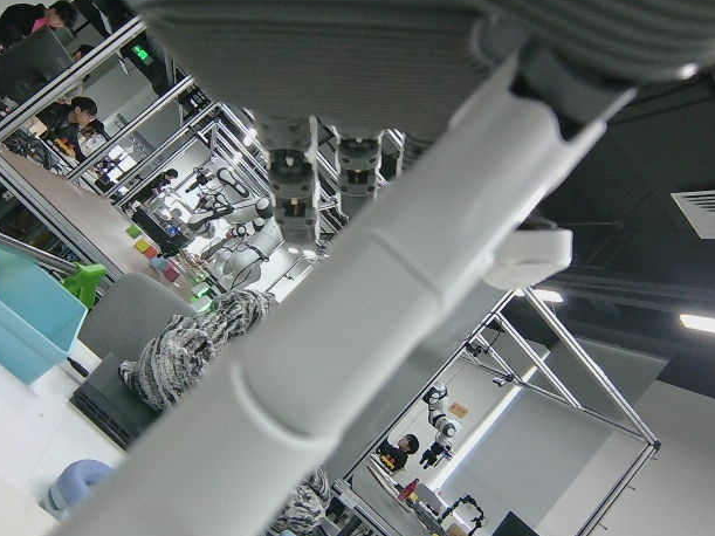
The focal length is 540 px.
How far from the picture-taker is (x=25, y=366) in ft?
2.265

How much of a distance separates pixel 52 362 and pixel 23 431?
103 mm

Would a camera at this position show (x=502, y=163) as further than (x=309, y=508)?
No

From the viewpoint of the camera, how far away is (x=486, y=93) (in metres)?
0.075

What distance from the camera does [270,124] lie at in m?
0.121

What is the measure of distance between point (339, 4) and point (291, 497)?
1.079 meters

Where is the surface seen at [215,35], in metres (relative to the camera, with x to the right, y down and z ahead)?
(-0.022, -0.036, 0.084)

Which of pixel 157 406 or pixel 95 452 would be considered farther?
pixel 157 406

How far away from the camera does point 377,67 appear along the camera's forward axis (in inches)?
3.45

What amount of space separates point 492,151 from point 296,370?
37 millimetres

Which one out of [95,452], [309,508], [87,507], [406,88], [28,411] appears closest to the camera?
[87,507]

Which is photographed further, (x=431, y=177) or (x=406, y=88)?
(x=406, y=88)

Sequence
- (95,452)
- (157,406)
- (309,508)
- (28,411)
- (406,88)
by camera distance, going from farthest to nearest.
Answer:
1. (309,508)
2. (157,406)
3. (95,452)
4. (28,411)
5. (406,88)

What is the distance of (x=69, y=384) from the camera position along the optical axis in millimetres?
865

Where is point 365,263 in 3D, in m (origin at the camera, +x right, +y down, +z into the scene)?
(0.001, 0.000, 0.065)

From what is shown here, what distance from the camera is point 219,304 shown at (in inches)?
45.73

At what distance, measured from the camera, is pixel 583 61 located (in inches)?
2.71

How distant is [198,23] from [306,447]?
0.063 metres

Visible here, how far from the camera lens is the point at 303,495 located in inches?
43.01

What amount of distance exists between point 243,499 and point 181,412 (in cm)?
1.2

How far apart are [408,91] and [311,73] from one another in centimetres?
1.7

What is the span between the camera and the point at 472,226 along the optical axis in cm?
6.8

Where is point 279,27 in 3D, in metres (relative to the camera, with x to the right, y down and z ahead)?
(-0.012, -0.036, 0.081)
